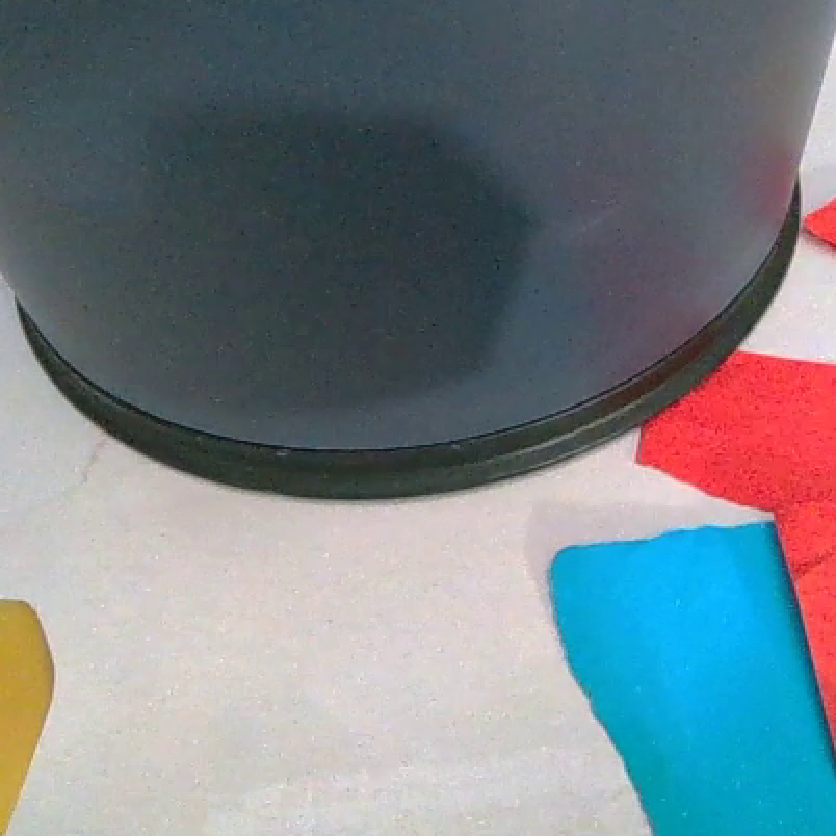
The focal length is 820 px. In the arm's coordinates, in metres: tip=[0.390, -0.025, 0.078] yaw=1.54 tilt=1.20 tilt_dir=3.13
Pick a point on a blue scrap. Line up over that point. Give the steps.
Blue scrap: at (701, 660)
Spot straight below the gripper: (483, 789)
Offset right in the picture ≈ 0.041 m
Offset up in the picture ≈ 0.019 m
Picture right, in the arm's axes = (cos(yaw), sin(yaw)) = (cos(1.54), sin(1.54)) = (0.031, 1.000)
Picture up, in the arm's axes = (-sin(yaw), cos(yaw)) = (-1.000, 0.031)
Move = offset right * picture right + offset up * picture up = 0.041 * (0.031, 1.000) + 0.019 * (-1.000, 0.031) = (-0.018, 0.042) m
Target = tip + move = (0.390, -0.025) + (-0.018, 0.042) = (0.372, 0.017) m
Distance to move = sqrt((-0.018)^2 + 0.042^2) = 0.046 m
Lined up before the move (within 0.02 m)? 0.046 >= 0.02, so no
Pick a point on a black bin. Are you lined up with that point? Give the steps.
Black bin: at (402, 150)
Spot straight below the gripper: (483, 789)
Offset right in the picture ≈ -0.005 m
Offset up in the picture ≈ 0.061 m
Picture right, in the arm's axes = (cos(yaw), sin(yaw)) = (cos(1.54), sin(1.54)) = (0.031, 1.000)
Picture up, in the arm's axes = (-sin(yaw), cos(yaw)) = (-1.000, 0.031)
Move = offset right * picture right + offset up * picture up = -0.005 * (0.031, 1.000) + 0.061 * (-1.000, 0.031) = (-0.061, -0.003) m
Target = tip + move = (0.390, -0.025) + (-0.061, -0.003) = (0.329, -0.028) m
Distance to move = sqrt((-0.061)^2 + (-0.003)^2) = 0.061 m
Lined up (within 0.02 m)? 0.061 >= 0.02, so no
